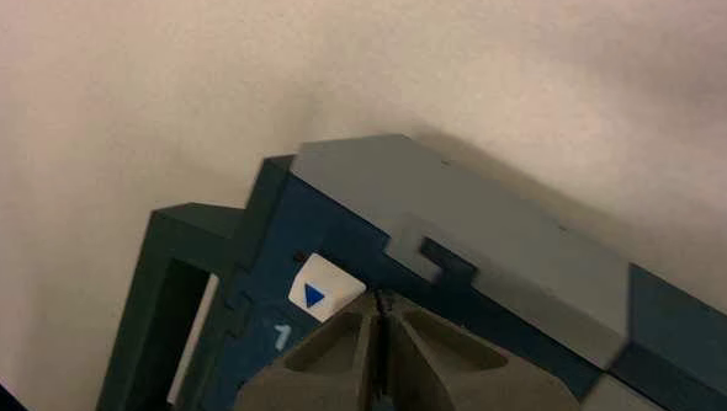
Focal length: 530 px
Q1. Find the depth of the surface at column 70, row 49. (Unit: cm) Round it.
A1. Estimated at 32 cm.

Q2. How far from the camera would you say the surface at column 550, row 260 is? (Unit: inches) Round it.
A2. Close to 6 in.

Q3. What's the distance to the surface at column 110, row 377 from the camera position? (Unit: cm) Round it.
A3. 21 cm from the camera.

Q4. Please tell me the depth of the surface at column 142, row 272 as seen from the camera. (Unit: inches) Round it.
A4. The depth is 8 in.

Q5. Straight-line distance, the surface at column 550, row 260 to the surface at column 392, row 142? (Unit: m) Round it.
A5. Approximately 0.07 m.

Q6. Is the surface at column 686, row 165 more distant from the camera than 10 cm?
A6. Yes.

